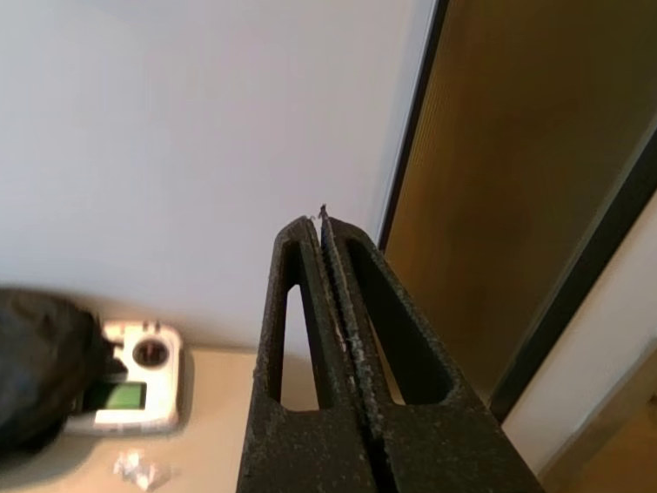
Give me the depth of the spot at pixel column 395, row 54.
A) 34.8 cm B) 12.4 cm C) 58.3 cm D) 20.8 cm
C) 58.3 cm
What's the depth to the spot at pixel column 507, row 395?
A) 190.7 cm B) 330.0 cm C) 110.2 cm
C) 110.2 cm
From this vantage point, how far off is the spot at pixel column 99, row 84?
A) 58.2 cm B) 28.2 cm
A) 58.2 cm
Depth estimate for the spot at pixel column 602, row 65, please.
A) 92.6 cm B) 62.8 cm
B) 62.8 cm
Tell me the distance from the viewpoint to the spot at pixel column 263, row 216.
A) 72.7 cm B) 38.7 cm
A) 72.7 cm
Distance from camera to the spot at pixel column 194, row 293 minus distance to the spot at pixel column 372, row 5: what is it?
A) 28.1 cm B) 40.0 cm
A) 28.1 cm
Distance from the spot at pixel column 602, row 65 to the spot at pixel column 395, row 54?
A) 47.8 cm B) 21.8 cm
B) 21.8 cm
